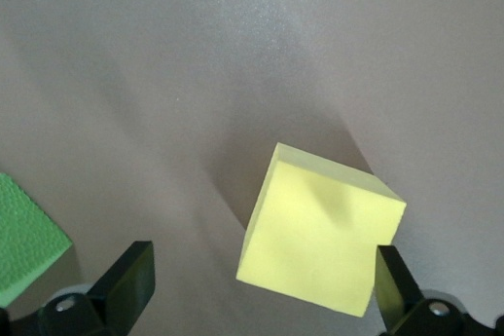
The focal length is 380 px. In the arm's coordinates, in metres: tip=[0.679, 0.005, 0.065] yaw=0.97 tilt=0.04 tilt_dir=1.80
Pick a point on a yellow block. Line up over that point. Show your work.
Yellow block: pixel (320, 239)
Going straight down, the gripper lands at: (266, 254)
Gap right in the image ≈ 0.026 m
Gap up in the image ≈ 0.007 m
Image right, in the arm's axes = (cos(yaw), sin(yaw)) = (cos(0.97), sin(0.97)) = (0.565, 0.825)
Image up, in the arm's axes = (-sin(yaw), cos(yaw)) = (-0.825, 0.565)
Move = gap right × image right + gap up × image up = 0.026 × (0.565, 0.825) + 0.007 × (-0.825, 0.565) = (0.009, 0.025) m
New position = tip + move = (0.679, 0.005) + (0.009, 0.025) = (0.688, 0.030) m
Distance to move = √(0.009² + 0.025²) = 0.027 m
Lined up already (within 0.02 m)? 0.027 ≥ 0.02, so no
